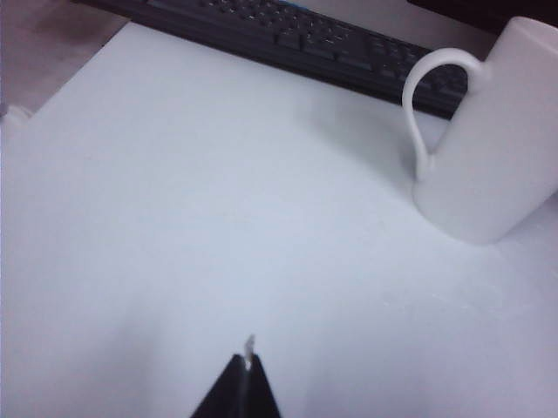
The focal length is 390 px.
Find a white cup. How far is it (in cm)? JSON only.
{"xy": [497, 139], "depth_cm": 22.4}
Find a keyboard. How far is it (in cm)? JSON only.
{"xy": [288, 39], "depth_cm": 36.6}
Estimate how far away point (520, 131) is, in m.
0.214
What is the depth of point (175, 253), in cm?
19.2
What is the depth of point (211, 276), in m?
0.189
